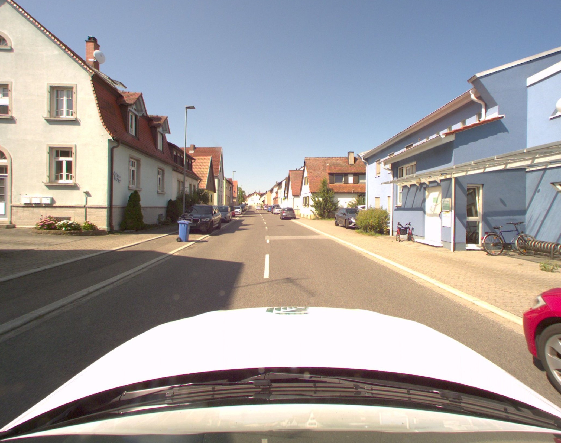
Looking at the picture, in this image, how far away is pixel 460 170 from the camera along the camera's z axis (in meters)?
8.31

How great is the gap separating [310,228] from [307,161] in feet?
55.9

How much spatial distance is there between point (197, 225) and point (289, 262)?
28.7 ft

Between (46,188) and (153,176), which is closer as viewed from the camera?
(46,188)

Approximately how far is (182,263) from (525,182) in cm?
1142

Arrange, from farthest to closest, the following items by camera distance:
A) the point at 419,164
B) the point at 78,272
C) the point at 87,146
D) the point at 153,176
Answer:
the point at 153,176, the point at 87,146, the point at 419,164, the point at 78,272

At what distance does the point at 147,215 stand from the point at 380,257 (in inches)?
586

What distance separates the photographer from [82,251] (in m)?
8.53

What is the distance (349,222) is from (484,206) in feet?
29.2

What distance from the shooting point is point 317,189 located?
30.6m

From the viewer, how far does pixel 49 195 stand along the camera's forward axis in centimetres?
1245

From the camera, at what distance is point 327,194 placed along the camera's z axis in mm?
29138

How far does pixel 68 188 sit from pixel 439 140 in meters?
15.9

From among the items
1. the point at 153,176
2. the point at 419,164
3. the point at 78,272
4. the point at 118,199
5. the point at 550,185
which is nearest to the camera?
the point at 78,272

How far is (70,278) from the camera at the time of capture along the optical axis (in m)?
5.65

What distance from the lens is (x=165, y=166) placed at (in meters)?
20.1

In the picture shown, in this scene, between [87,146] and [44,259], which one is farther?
[87,146]

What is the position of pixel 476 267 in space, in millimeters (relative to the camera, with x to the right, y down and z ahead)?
(4781, 1091, 6385)

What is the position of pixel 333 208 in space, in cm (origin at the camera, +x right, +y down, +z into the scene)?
(588, -146, 2902)

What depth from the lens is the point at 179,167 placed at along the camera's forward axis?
23.4 m

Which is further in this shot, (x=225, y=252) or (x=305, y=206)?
(x=305, y=206)

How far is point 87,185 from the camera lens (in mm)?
12456

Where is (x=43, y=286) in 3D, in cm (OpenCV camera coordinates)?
(-443, 120, 505)
